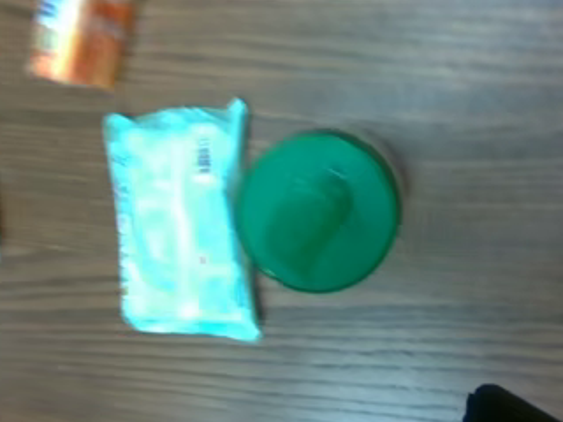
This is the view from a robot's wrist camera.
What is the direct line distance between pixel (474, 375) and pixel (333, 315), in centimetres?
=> 8 centimetres.
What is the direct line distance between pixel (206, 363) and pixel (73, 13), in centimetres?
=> 21 centimetres.
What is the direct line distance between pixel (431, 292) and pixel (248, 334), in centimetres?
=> 10 centimetres.
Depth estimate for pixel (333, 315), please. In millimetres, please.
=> 324 millimetres.
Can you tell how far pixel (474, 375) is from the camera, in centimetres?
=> 31 centimetres.
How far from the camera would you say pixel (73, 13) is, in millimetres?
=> 276 millimetres.
